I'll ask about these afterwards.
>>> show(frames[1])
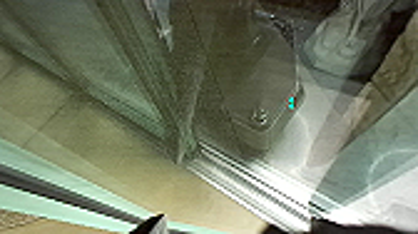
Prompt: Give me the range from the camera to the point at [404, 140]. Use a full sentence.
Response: Judging by eye, the point at [404, 140] is 9.2 inches from the camera.

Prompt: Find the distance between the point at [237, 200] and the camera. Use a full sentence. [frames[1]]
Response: The distance between the lens and the point at [237, 200] is 39.8 inches.

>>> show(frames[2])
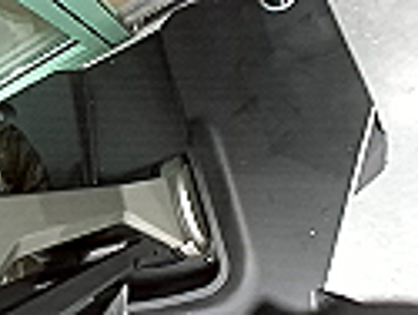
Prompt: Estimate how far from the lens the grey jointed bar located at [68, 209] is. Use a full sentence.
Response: The distance between the lens and the grey jointed bar located at [68, 209] is 7.3 inches.

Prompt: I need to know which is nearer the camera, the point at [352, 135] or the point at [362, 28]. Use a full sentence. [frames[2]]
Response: Weighing the point at [352, 135] against the point at [362, 28] for camera distance, the nearer is the point at [352, 135].

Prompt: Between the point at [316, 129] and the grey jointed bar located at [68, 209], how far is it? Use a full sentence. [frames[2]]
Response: The distance from the grey jointed bar located at [68, 209] to the point at [316, 129] is 12.2 inches.

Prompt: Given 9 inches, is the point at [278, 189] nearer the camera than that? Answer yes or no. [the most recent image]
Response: no

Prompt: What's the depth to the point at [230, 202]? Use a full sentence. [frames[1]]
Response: Seen from the camera, the point at [230, 202] lies at a depth of 40.1 inches.

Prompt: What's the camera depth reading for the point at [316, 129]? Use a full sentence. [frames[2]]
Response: Seen from the camera, the point at [316, 129] lies at a depth of 15.4 inches.

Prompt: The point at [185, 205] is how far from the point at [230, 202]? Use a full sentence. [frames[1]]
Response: A straight line from the point at [230, 202] to the point at [185, 205] would be 8.1 inches long.

